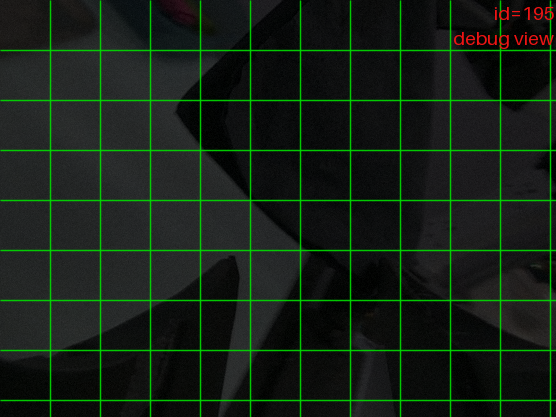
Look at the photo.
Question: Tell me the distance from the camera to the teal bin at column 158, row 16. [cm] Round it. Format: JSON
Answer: {"estimate_cm": 70}

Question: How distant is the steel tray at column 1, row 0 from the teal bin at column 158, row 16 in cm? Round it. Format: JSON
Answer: {"estimate_cm": 22}

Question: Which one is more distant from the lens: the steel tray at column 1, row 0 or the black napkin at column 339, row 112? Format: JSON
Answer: {"estimate": "steel tray"}

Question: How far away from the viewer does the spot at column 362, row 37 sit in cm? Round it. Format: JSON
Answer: {"estimate_cm": 13}

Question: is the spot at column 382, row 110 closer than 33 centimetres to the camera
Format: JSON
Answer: {"estimate": true}

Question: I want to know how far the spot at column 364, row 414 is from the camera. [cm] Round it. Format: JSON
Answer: {"estimate_cm": 58}

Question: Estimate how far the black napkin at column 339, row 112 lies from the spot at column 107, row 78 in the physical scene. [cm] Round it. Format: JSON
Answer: {"estimate_cm": 54}

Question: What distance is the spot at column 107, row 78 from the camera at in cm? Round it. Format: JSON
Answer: {"estimate_cm": 60}

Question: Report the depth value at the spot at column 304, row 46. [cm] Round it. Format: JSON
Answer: {"estimate_cm": 13}

